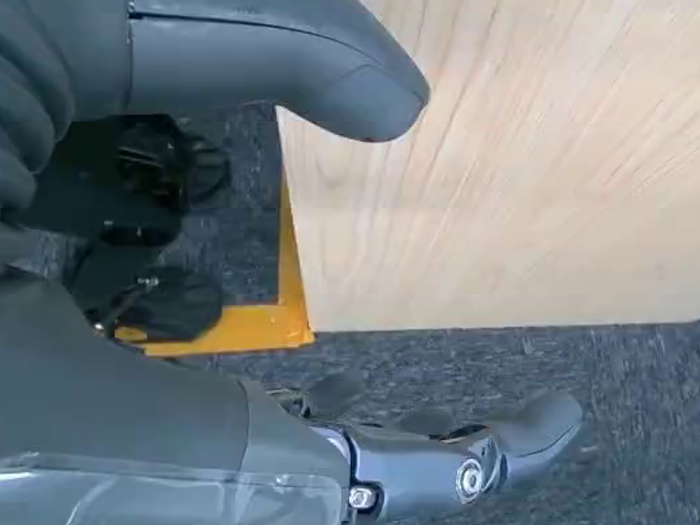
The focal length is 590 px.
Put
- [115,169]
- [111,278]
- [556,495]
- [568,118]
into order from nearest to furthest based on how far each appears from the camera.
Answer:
[568,118]
[115,169]
[111,278]
[556,495]

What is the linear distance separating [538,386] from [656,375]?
0.173m

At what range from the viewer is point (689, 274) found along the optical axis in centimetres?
56.5

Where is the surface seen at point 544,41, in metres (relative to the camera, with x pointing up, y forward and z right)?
(0.092, 0.233, 0.081)

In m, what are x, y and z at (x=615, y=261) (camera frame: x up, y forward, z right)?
(0.001, 0.519, 0.249)

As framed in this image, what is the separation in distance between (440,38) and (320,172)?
0.445ft

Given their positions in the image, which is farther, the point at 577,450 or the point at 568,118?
the point at 577,450

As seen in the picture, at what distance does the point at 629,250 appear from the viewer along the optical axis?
0.490 meters

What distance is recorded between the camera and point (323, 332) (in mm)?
825

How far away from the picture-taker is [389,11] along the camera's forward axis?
22.3 cm

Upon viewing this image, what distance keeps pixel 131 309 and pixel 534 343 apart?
1.784ft

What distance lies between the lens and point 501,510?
0.754 metres

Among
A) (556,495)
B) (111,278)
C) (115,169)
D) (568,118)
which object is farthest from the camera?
(556,495)

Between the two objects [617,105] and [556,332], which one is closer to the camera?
[617,105]

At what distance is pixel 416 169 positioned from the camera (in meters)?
0.348

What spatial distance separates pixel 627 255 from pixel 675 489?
440mm

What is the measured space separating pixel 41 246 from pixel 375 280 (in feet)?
1.615

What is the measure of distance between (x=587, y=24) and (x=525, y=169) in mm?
129

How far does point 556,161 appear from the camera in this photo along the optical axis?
334 mm

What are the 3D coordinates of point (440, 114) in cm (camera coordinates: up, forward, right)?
(7.5, 28.9, 4.6)

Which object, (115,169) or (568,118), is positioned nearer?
(568,118)

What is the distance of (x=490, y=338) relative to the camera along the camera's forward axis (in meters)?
0.816

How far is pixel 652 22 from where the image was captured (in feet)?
0.717
